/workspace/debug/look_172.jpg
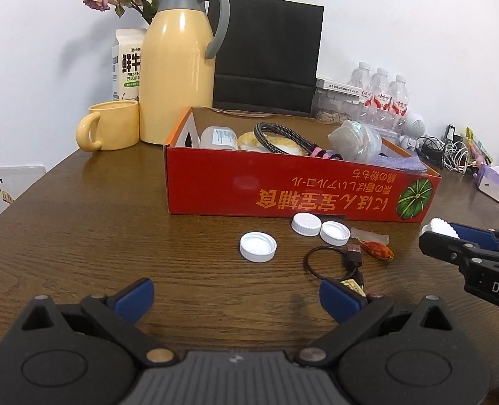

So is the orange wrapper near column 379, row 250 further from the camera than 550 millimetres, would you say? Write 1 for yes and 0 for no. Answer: 0
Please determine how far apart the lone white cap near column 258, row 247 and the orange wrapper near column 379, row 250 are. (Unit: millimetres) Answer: 117 millimetres
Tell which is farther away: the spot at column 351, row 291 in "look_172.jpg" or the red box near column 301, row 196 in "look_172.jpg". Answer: the red box near column 301, row 196 in "look_172.jpg"
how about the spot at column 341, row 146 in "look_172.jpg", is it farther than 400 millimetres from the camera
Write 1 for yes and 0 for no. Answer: 0
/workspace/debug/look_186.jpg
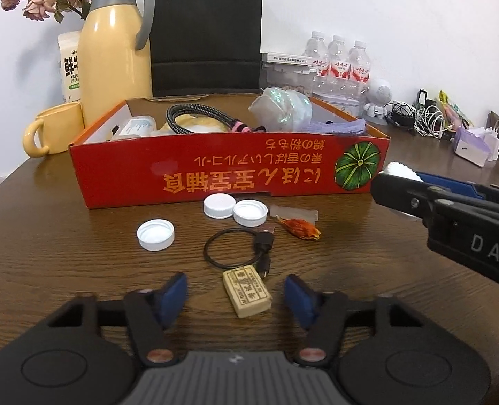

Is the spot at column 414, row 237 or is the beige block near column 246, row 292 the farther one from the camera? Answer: the spot at column 414, row 237
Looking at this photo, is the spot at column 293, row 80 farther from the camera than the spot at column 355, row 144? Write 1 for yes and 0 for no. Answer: 1
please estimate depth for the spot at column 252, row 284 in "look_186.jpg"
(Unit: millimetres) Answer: 154 millimetres
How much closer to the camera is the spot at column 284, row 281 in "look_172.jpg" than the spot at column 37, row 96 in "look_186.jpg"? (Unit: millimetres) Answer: 336 millimetres
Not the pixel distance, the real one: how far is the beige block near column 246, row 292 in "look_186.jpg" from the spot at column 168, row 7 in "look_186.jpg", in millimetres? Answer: 566 millimetres
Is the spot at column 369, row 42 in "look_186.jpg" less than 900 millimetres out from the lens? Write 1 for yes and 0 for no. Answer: 1
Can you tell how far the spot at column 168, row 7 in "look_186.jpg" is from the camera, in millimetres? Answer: 417 millimetres
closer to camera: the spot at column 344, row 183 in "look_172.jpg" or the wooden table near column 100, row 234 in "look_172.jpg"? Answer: the wooden table near column 100, row 234 in "look_172.jpg"
